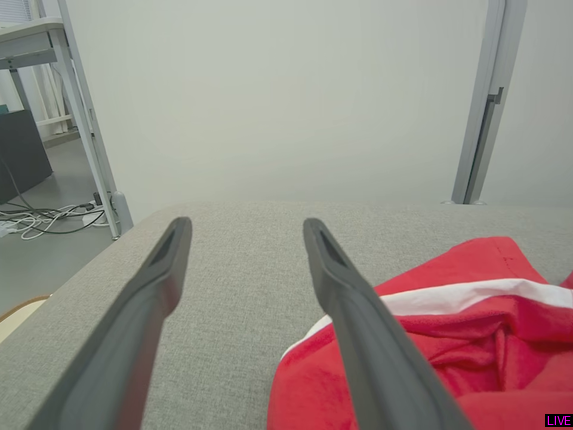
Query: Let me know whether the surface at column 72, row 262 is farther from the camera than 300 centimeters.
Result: No.
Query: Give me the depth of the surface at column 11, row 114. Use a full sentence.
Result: The depth of the surface at column 11, row 114 is 150.7 centimeters.
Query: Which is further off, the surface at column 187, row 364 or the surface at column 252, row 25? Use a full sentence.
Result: Between the surface at column 187, row 364 and the surface at column 252, row 25, the one lying at greater depth is the surface at column 252, row 25.
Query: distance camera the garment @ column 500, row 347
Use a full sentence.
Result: As far as I can tell, the garment @ column 500, row 347 is 20.9 centimeters from the camera.
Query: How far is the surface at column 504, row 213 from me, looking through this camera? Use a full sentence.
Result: The surface at column 504, row 213 has a depth from the camera of 42.6 centimeters.
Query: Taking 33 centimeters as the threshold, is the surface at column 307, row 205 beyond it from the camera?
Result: Yes.
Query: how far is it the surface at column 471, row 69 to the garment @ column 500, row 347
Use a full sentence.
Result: In the real scene, the surface at column 471, row 69 and the garment @ column 500, row 347 are separated by 62.6 centimeters, point to point.
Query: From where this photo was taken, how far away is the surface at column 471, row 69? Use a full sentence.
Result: In camera coordinates, the surface at column 471, row 69 has a depth of 63.1 centimeters.
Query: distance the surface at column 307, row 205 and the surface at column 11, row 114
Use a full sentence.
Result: Measured point to point, the surface at column 307, row 205 and the surface at column 11, row 114 are 199.2 centimeters apart.
